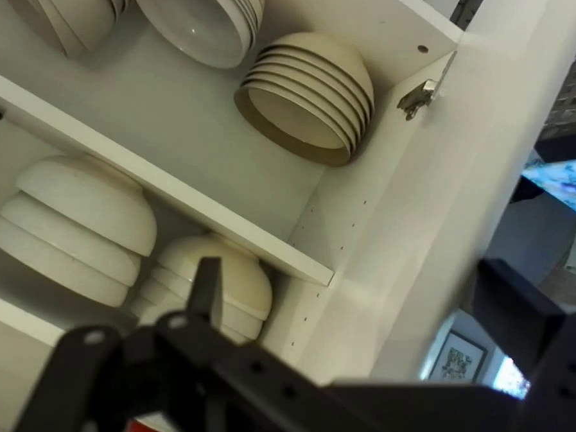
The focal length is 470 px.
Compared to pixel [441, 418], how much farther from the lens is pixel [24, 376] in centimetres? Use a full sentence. The depth gap between pixel [441, 418] and the farther pixel [24, 376] is 60 cm.
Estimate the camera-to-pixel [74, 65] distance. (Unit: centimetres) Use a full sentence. Pixel [74, 65] appears at a camera distance of 73 cm.
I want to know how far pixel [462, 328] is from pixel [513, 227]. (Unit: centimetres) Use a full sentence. The distance from pixel [462, 328] to pixel [513, 227] is 77 cm.
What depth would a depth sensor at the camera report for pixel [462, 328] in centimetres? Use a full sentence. In camera coordinates, pixel [462, 328] has a depth of 316 cm.
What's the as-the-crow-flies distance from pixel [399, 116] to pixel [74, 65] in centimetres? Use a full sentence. Between pixel [399, 116] and pixel [74, 65], the distance is 51 cm.
